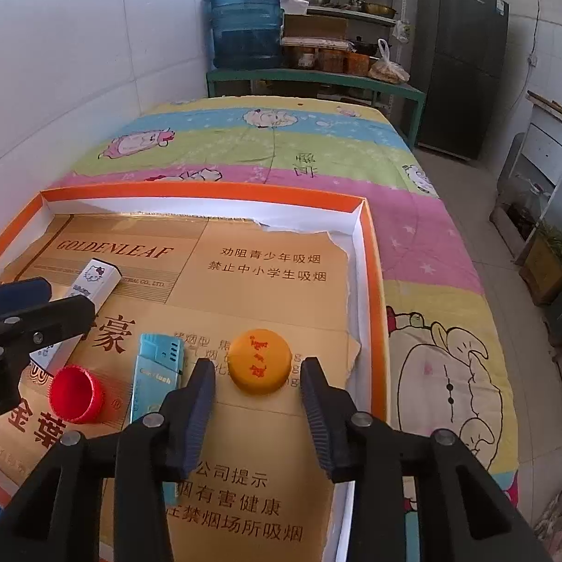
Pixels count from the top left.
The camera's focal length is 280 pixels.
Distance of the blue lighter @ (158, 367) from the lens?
It's about 4.8 inches away.
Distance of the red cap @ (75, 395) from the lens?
It's about 4.7 inches away.
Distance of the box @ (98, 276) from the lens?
It's about 6.0 inches away.
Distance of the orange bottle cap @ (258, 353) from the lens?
It's about 5.0 inches away.
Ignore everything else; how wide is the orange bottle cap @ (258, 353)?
Something like 1.2 inches.
